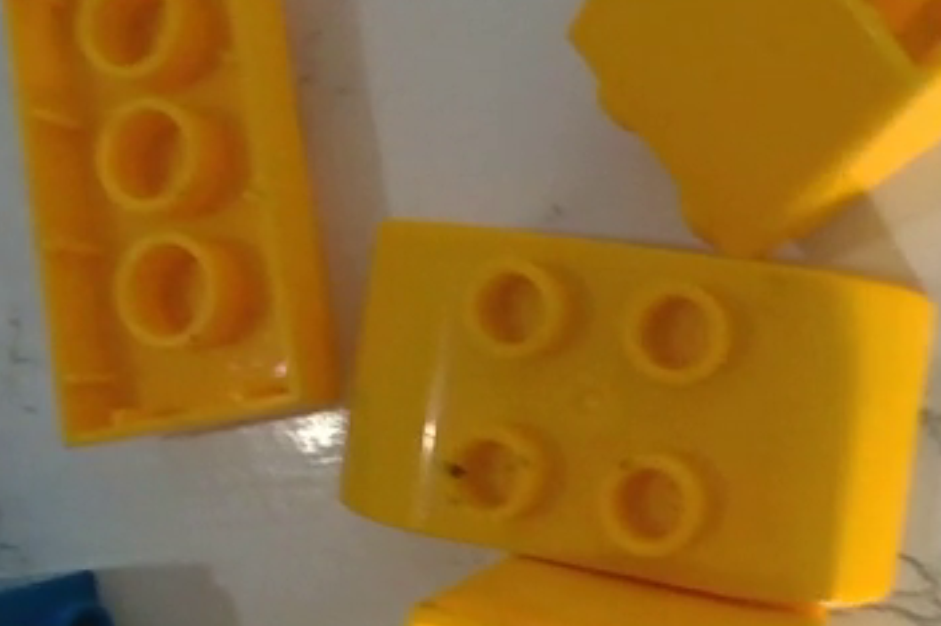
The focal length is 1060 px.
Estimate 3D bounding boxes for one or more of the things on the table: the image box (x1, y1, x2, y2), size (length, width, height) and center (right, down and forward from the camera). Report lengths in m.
- yellow toy block: [342, 222, 933, 605], [0.056, 0.031, 0.024], [0.017, 0.010, 0.107] m

